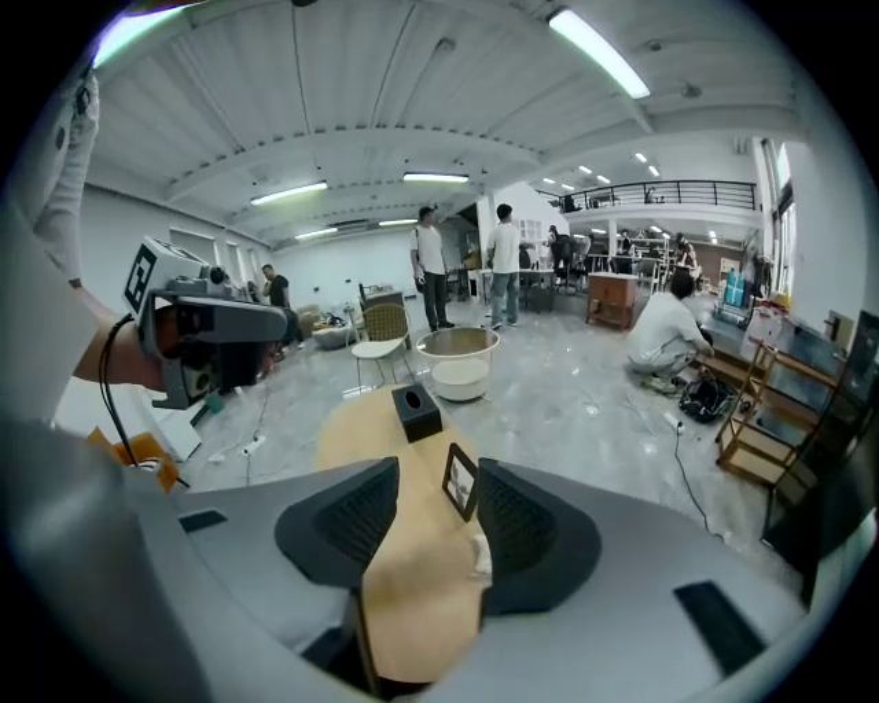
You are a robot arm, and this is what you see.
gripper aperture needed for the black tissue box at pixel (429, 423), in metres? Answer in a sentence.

The span of the black tissue box at pixel (429, 423) from edge to edge is 0.120 m.

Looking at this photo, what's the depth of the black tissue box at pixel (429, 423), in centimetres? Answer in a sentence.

The camera is separated from the black tissue box at pixel (429, 423) by 64.2 cm.

